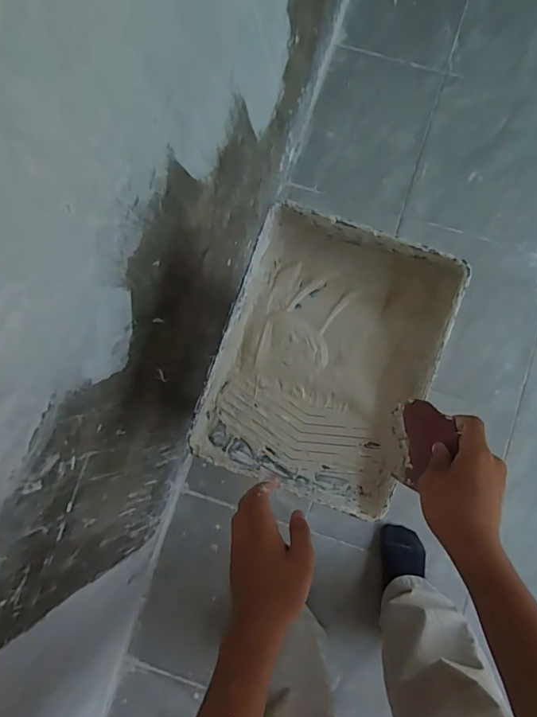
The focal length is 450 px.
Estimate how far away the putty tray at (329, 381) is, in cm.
60.9
